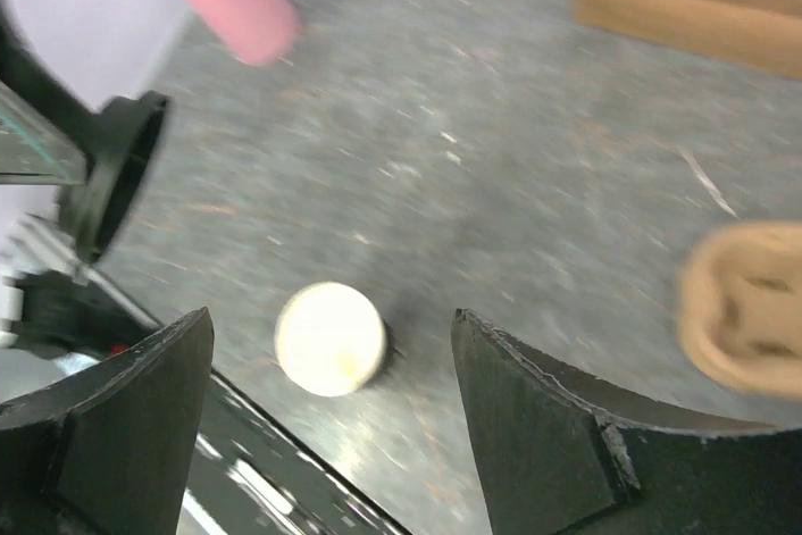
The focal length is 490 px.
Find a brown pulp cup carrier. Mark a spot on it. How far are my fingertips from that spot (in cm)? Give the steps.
Where the fingertips would meet: pixel (330, 319), depth ≈ 15.0 cm
Brown pulp cup carrier: pixel (751, 273), depth ≈ 34.0 cm
Ahead = object depth - fingertip depth = 34.0 - 15.0 = 19.0 cm
Right of the fingertips ≈ 29.2 cm
Down from the fingertips ≈ -1.0 cm
Straight-line distance = √(ahead² + right² + down²) = √(19.0² + 29.2² + (-1.0)²) = 34.9 cm
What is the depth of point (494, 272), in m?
0.463
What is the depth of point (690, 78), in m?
0.441
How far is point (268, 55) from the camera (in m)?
0.668
